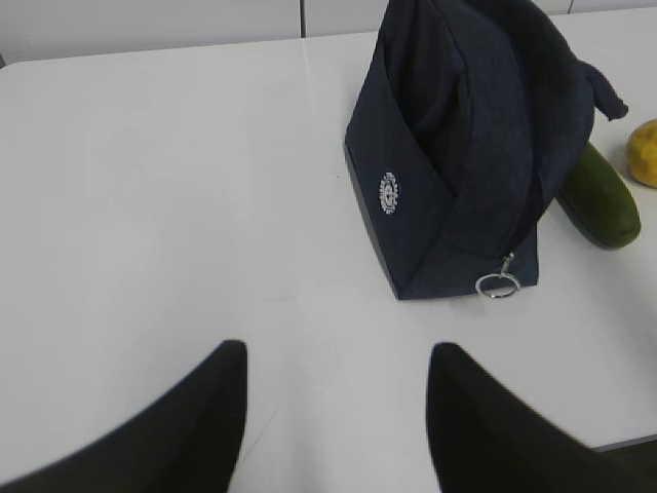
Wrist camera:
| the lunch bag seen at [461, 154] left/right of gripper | Right |
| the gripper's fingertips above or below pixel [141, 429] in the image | Above |
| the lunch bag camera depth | 31 cm |
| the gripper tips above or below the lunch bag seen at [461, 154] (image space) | Below |
